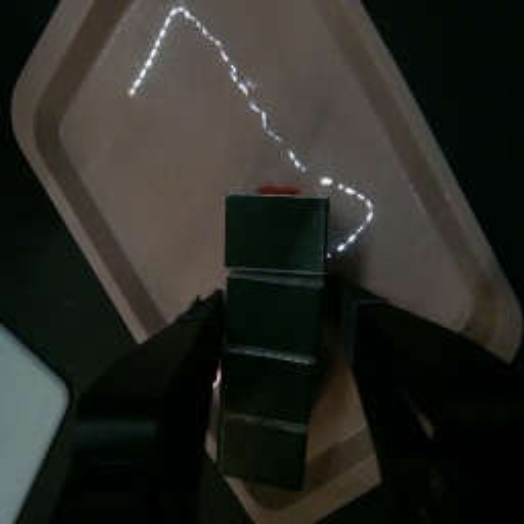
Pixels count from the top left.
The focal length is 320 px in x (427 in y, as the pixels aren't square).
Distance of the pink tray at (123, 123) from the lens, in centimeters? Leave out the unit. 16.2
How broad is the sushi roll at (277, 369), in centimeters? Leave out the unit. 3.5
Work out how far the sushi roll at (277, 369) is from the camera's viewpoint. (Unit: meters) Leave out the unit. 0.120
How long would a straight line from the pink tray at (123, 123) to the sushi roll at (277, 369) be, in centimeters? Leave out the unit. 12.0
